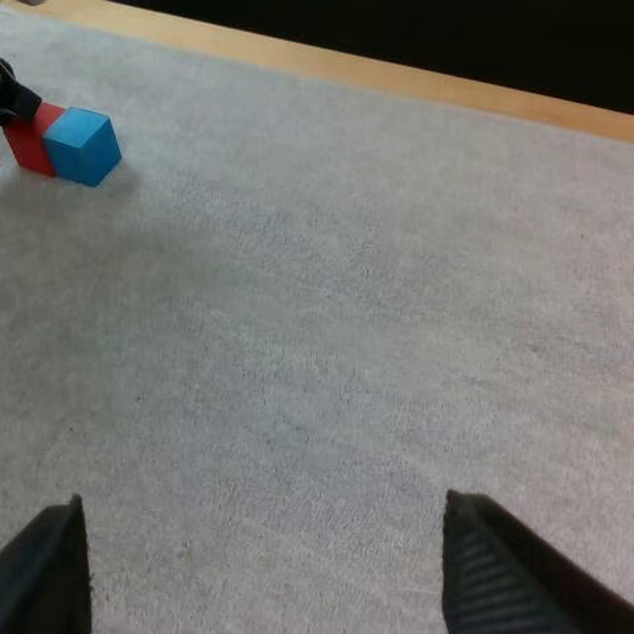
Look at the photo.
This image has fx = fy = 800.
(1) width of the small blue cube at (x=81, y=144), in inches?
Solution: About 2.3 in
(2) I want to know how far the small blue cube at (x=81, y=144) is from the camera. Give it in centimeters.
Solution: About 60.1 cm
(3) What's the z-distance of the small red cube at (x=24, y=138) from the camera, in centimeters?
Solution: About 62.4 cm
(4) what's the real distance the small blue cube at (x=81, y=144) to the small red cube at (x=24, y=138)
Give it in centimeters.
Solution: About 5.4 cm
